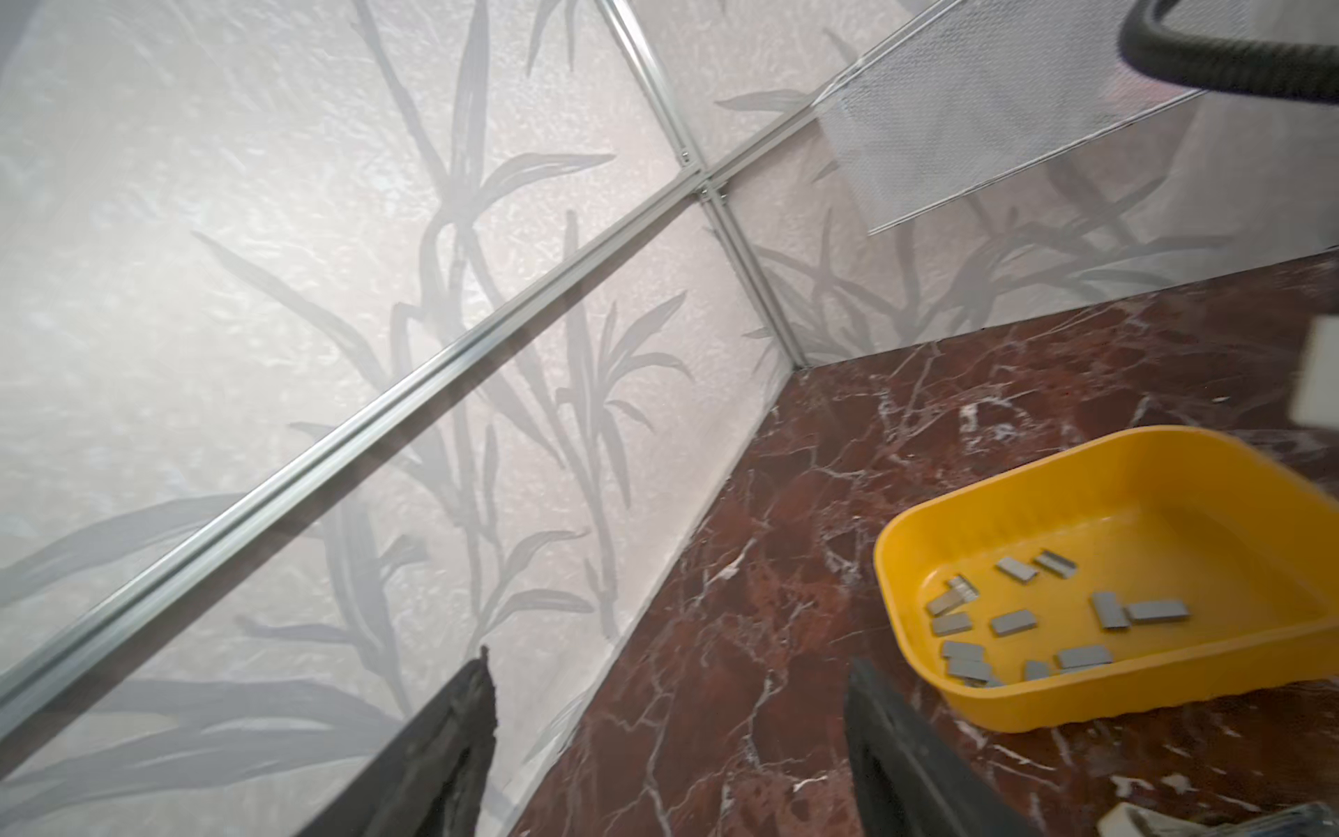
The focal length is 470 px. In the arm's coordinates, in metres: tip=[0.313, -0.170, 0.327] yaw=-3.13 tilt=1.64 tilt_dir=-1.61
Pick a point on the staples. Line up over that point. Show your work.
Staples: pixel (1015, 621)
Where the gripper would land: below the picture
Gap right in the picture ≈ 0.118 m
Gap up in the picture ≈ 0.207 m
Picture right, in the arm's axes = (cos(yaw), sin(yaw)) = (cos(-3.13), sin(-3.13)) = (-1.000, -0.012)
Picture up, in the arm's axes = (-sin(yaw), cos(yaw)) = (0.012, -1.000)
Move = gap right · picture right + gap up · picture up = 0.118 · (-1.000, -0.012) + 0.207 · (0.012, -1.000) = (-0.116, -0.208) m
Target = tip + move = (0.313, -0.170) + (-0.116, -0.208) = (0.197, -0.378) m
Distance to move = √((-0.116)² + (-0.208)²) = 0.238 m
Lined up to begin with (within 0.02 m)? 0.238 ≥ 0.02, so no
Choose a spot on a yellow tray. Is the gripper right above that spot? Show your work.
Yellow tray: pixel (1040, 506)
Where the gripper would land: below the picture
Gap right in the picture ≈ 0.190 m
Gap up in the picture ≈ 0.266 m
Picture right, in the arm's axes = (cos(yaw), sin(yaw)) = (cos(-3.13), sin(-3.13)) = (-1.000, -0.012)
Picture up, in the arm's axes = (-sin(yaw), cos(yaw)) = (0.012, -1.000)
Move = gap right · picture right + gap up · picture up = 0.190 · (-1.000, -0.012) + 0.266 · (0.012, -1.000) = (-0.187, -0.268) m
Target = tip + move = (0.313, -0.170) + (-0.187, -0.268) = (0.126, -0.438) m
Distance to move = √((-0.187)² + (-0.268)²) = 0.327 m
Lined up (within 0.02 m)? 0.327 ≥ 0.02, so no
